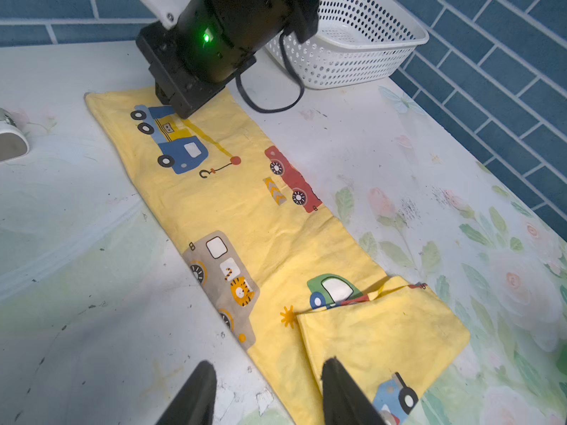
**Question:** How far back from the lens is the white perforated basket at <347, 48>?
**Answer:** 38.5 cm

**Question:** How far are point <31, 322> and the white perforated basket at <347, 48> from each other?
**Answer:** 47.6 cm

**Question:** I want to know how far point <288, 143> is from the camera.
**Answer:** 35.6 cm

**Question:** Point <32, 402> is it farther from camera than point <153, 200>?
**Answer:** No

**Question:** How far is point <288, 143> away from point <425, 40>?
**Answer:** 37.7 cm

